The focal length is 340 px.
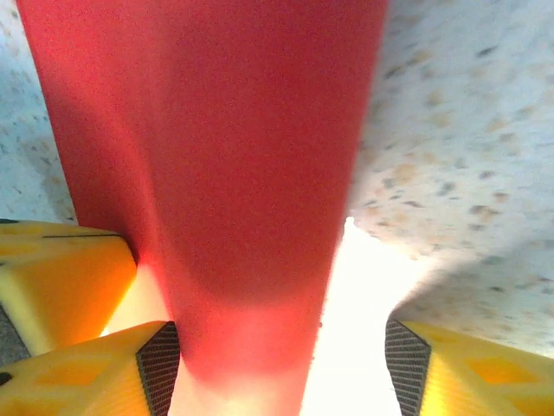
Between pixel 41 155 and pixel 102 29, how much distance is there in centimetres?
5.3

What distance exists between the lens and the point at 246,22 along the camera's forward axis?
5.8cm

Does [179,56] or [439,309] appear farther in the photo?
[439,309]

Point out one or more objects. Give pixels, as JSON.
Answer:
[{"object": "red band", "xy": [215, 156]}]

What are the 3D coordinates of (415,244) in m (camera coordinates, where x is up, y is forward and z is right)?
(-0.008, 0.079, 0.032)

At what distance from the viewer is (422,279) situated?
8.3 centimetres

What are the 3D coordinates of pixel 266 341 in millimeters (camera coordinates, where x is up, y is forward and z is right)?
(-38, 98, -4)

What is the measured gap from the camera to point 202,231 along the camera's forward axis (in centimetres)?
8.4

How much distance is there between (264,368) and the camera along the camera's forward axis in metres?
0.11

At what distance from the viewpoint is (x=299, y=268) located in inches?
3.30

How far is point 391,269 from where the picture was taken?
0.08 meters

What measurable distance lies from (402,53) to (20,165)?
11.8 cm

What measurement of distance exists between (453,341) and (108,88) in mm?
97

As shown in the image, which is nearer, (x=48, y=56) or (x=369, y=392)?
(x=48, y=56)

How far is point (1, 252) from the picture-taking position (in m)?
0.08

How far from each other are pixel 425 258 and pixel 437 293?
1.1 cm

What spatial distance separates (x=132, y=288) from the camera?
0.12 m

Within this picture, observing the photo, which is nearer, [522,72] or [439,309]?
[522,72]
